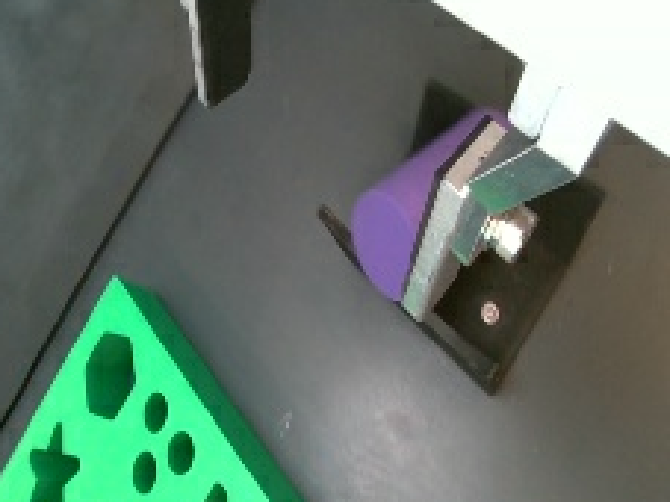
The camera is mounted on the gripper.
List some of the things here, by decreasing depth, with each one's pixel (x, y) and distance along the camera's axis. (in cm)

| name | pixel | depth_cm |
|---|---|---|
| black plastic holder | [491, 308] | 29.0 |
| purple cylinder | [388, 219] | 24.0 |

